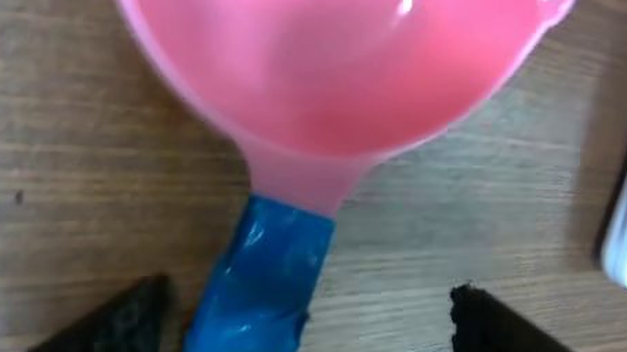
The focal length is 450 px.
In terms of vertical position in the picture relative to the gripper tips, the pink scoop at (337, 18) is further up.
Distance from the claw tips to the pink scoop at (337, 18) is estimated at 61 mm.
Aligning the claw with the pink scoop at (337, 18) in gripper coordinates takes 5 mm to the right and 56 mm up.
